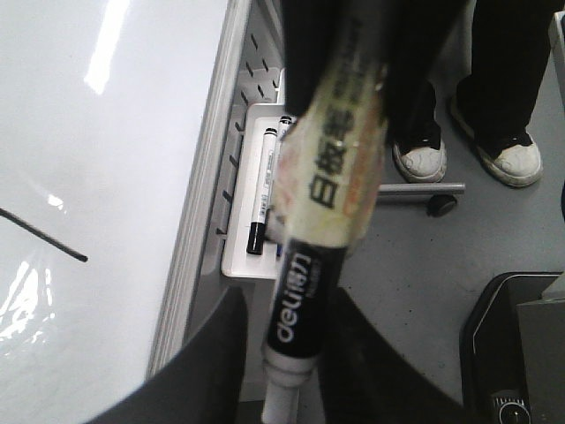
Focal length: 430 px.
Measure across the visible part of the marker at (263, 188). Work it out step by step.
True size ≈ 14.2 cm
Opposite edges: (254, 253), (272, 128)
Size in the image = sqrt((272 - 254)^2 + (253 - 128)^2) = 126 px
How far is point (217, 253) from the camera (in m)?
0.421
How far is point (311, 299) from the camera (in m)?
0.100
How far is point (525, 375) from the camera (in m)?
0.761
